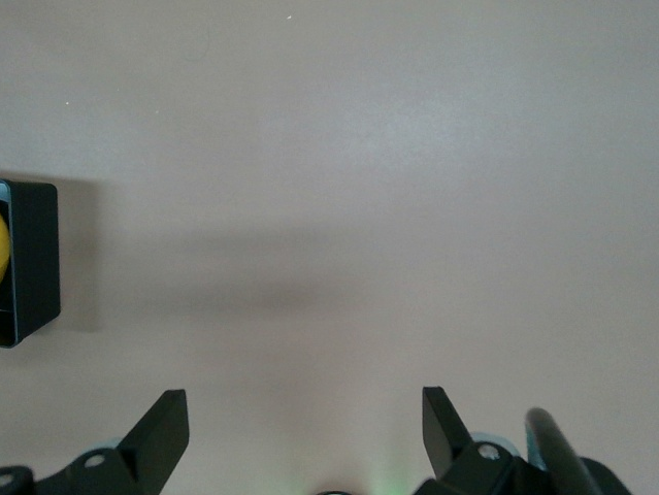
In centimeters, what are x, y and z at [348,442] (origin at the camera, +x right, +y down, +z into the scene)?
(3.2, 34.2, 69.3)

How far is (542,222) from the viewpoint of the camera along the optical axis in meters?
0.605

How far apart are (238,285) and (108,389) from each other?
0.310m

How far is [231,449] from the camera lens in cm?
70.8

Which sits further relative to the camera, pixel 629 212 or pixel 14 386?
pixel 14 386

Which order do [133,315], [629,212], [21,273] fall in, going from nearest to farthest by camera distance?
[21,273], [629,212], [133,315]

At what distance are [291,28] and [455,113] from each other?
268 mm

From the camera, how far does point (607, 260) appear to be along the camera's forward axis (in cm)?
61.1

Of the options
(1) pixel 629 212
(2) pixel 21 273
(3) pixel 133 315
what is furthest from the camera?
(3) pixel 133 315

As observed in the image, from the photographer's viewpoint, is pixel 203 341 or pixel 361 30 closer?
pixel 361 30

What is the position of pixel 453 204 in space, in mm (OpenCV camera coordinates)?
(189, -65, 607)

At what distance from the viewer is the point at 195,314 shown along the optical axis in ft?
2.173

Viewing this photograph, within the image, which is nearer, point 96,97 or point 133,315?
point 96,97

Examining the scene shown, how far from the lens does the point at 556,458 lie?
100mm

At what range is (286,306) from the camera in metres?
0.651

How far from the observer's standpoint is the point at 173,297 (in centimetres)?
65.9

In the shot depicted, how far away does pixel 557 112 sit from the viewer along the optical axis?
574 mm

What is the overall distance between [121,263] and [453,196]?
542mm

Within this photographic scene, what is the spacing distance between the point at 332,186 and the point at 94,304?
447 millimetres

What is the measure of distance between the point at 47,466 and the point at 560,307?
0.947 m

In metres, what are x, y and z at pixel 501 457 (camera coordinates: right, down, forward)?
(0.045, 0.054, 0.102)

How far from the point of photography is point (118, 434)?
2.342ft

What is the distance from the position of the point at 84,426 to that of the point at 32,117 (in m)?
0.534
